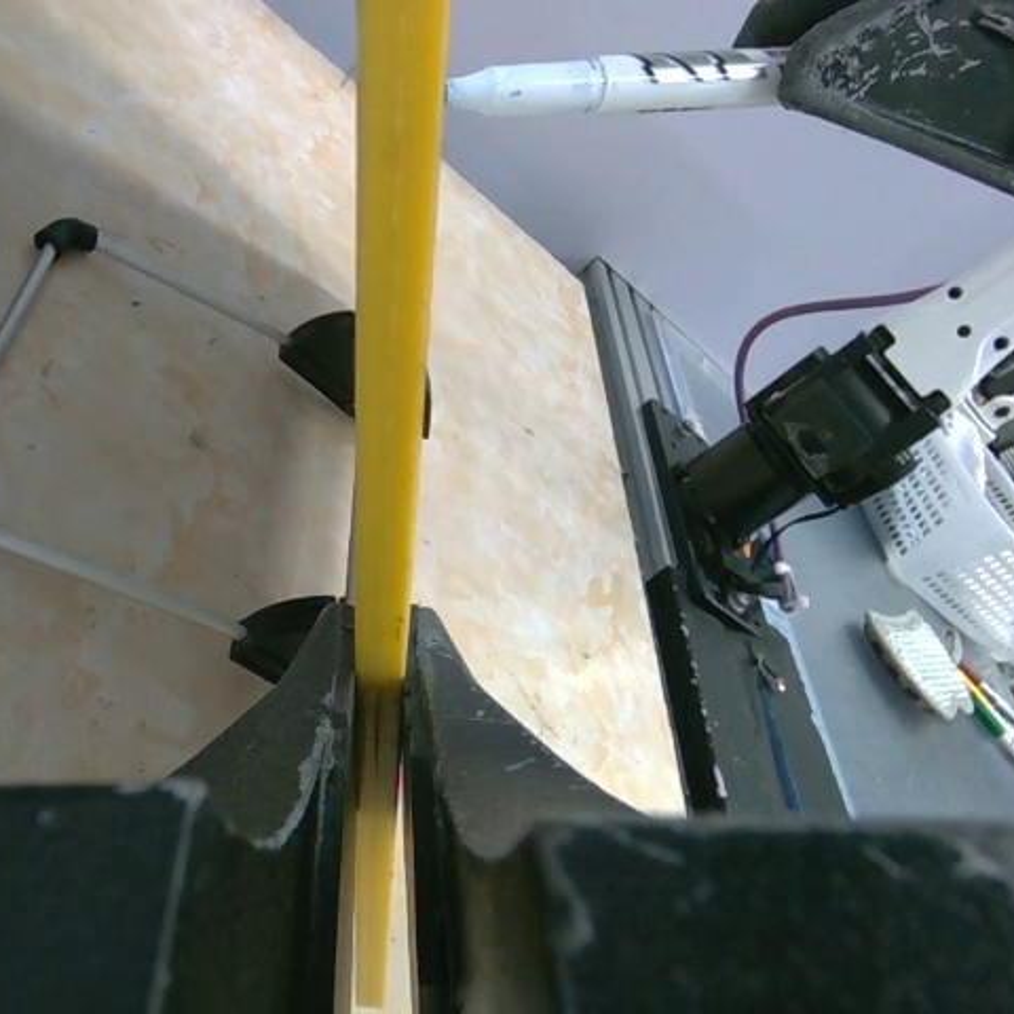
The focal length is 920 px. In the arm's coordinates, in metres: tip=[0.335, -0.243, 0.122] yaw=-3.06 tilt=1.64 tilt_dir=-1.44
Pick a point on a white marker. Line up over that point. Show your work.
White marker: at (717, 79)
Spot straight below the gripper: (105, 861)
Offset right in the image ~ 0.015 m
Offset up in the image ~ 0.079 m
Image right, in the arm's axes = (cos(yaw), sin(yaw)) = (cos(-3.06), sin(-3.06)) = (-0.997, -0.082)
Image up, in the arm's axes = (-sin(yaw), cos(yaw)) = (0.082, -0.997)
Move = offset right * image right + offset up * image up = 0.015 * (-0.997, -0.082) + 0.079 * (0.082, -0.997) = (-0.008, -0.080) m
New position = tip + move = (0.335, -0.243) + (-0.008, -0.080) = (0.327, -0.323) m
Length of the move = sqrt((-0.008)**2 + (-0.080)**2) = 0.080 m
Lined up before moving (within 0.02 m)? 0.080 >= 0.02, so no
